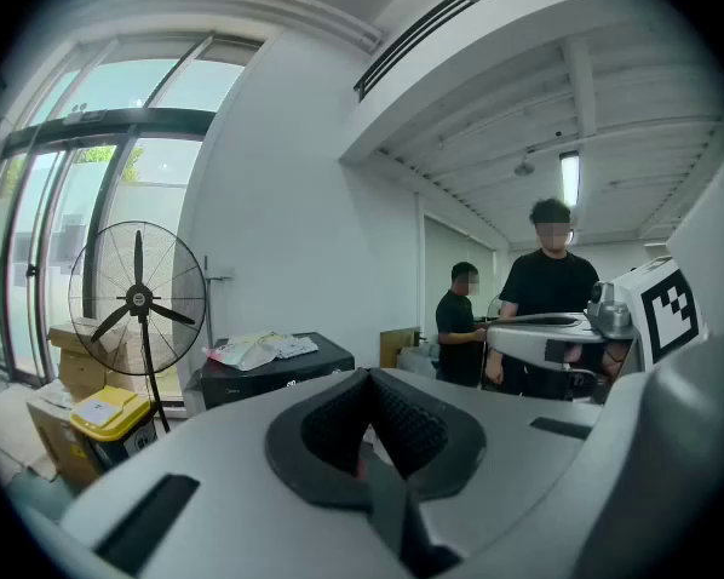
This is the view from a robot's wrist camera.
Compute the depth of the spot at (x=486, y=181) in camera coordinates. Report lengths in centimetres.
198.2 centimetres.
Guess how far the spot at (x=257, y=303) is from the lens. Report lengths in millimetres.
1174 millimetres.
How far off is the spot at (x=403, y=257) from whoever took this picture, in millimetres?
2011 millimetres.
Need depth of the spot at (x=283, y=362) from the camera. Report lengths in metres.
0.654 metres.
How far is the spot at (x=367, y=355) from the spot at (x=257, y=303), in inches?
43.8 inches.
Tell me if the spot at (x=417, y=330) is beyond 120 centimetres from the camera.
Yes.
